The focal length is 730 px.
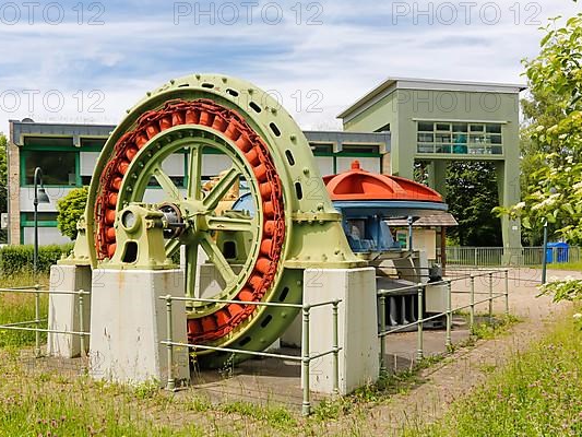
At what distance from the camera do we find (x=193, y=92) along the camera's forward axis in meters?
9.31

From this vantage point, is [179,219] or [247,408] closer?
[247,408]

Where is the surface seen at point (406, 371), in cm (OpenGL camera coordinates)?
(141, -187, -893)

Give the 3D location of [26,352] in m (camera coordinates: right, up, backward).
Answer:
(-3.86, -1.95, -10.64)

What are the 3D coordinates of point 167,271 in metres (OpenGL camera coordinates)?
(-1.38, -0.59, -8.17)

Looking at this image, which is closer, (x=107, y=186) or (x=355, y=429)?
(x=355, y=429)

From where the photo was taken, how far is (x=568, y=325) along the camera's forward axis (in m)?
12.2

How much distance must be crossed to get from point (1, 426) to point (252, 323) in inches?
135

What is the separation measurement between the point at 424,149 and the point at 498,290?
17277 millimetres

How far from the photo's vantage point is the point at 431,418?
6.61 metres

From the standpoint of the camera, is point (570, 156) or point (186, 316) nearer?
point (570, 156)

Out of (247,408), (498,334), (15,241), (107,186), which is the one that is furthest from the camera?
(15,241)

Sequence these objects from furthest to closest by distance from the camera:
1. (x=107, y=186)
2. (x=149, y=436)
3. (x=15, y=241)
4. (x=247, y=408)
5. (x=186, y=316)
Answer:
(x=15, y=241), (x=107, y=186), (x=186, y=316), (x=247, y=408), (x=149, y=436)

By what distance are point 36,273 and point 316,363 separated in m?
11.8

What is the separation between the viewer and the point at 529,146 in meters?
49.7

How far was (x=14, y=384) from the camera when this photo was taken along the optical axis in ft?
25.5

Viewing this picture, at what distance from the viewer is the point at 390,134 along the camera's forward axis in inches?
1555

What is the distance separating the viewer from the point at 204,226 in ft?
31.1

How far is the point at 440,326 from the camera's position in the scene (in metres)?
13.9

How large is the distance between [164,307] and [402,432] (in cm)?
321

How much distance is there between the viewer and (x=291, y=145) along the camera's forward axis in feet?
28.1

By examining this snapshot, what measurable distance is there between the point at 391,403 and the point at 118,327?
10.3 feet

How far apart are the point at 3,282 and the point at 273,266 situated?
958 cm
